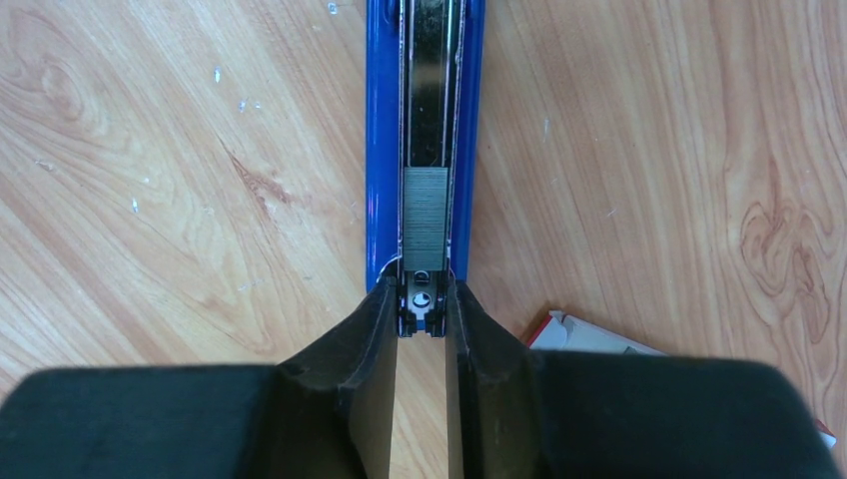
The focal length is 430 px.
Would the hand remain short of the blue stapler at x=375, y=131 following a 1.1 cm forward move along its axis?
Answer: Yes.
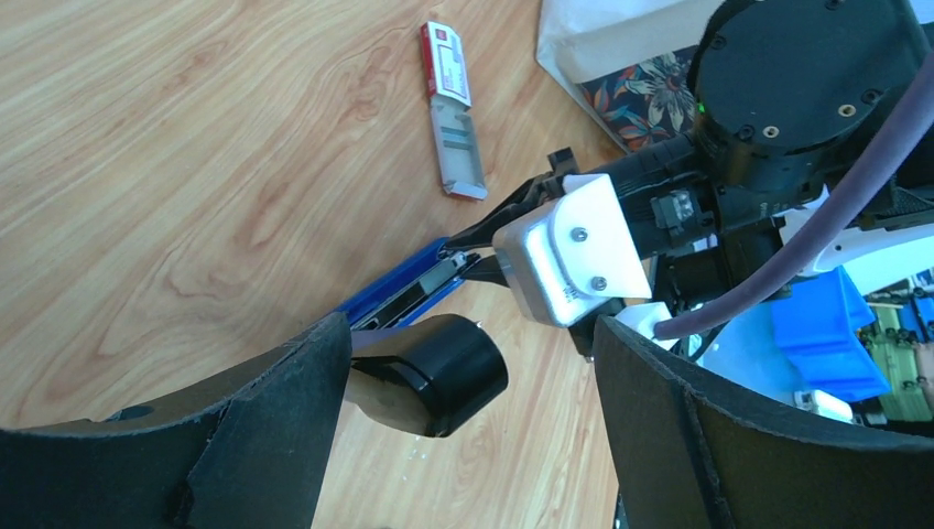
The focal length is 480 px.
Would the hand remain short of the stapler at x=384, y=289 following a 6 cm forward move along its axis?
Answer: Yes.
